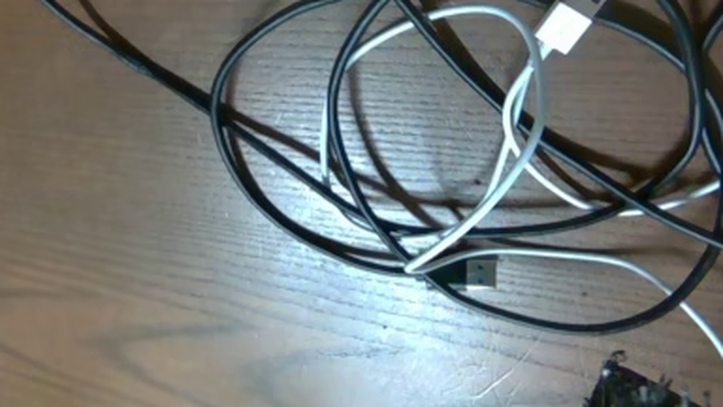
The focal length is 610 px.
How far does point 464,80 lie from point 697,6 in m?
0.078

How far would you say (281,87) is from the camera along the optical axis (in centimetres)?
26.1

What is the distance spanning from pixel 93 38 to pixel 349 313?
0.591 ft

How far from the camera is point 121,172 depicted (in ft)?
0.968

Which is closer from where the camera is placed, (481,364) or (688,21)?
(688,21)

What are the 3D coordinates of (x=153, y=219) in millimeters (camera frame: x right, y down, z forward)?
(-108, 8, 306)

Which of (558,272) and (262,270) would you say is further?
(262,270)

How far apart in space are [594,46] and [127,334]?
284 mm

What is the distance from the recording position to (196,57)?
10.25 inches

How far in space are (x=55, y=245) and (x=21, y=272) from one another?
0.124 ft

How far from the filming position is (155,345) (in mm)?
349

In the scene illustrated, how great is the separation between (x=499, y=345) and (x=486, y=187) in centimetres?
8.5

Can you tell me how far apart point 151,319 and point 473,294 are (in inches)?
7.05

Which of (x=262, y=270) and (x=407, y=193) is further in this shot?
(x=262, y=270)

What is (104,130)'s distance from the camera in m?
0.285

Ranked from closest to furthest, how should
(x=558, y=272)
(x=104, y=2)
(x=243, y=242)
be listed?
(x=104, y=2) → (x=558, y=272) → (x=243, y=242)

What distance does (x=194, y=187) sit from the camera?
292 mm

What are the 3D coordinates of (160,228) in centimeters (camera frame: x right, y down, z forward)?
(-10.5, 1.3, 30.8)

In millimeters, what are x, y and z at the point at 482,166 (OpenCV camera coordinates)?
(49, -15, 264)

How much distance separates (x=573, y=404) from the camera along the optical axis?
0.316 metres

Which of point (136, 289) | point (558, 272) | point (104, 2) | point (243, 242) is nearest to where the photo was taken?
point (104, 2)

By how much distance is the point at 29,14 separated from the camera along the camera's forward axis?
26.2 cm

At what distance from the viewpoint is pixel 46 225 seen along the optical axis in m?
0.320
